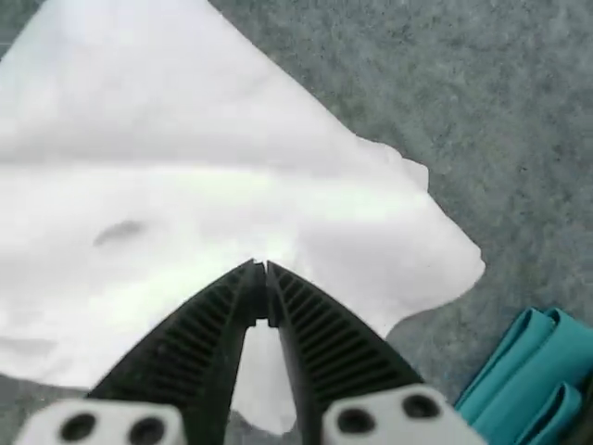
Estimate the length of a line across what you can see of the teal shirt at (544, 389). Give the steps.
Physical span ≈ 4.9 cm
Opposite edges: (493, 352), (577, 413)
Apparent span = sqrt((577 - 493)^2 + (413 - 352)^2) = 104 px
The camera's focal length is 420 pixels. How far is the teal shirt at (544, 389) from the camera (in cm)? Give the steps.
Distance from the camera = focal length * physical span / apparent span = 420 * 4.9 / 104 = 19.8 cm
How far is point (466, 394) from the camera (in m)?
0.203
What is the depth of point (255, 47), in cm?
15.8
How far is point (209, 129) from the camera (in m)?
0.164
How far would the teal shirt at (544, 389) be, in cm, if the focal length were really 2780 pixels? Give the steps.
Distance from the camera = focal length * physical span / apparent span = 2780 * 4.9 / 104 = 131.0 cm
